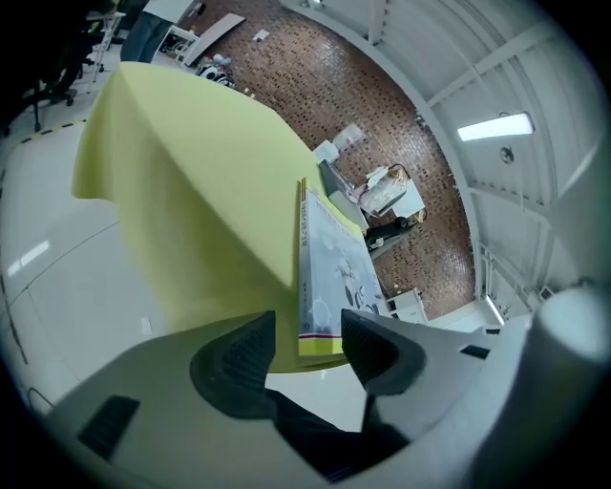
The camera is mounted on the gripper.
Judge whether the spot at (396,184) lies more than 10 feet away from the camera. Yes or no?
No.
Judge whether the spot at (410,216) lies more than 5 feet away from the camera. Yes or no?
Yes.
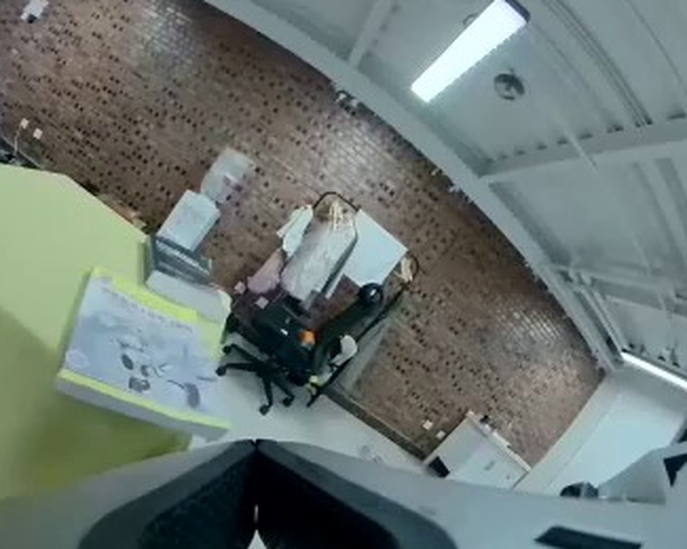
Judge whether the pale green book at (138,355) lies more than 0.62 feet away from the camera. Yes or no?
Yes.
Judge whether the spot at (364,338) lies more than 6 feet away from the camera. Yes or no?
Yes.
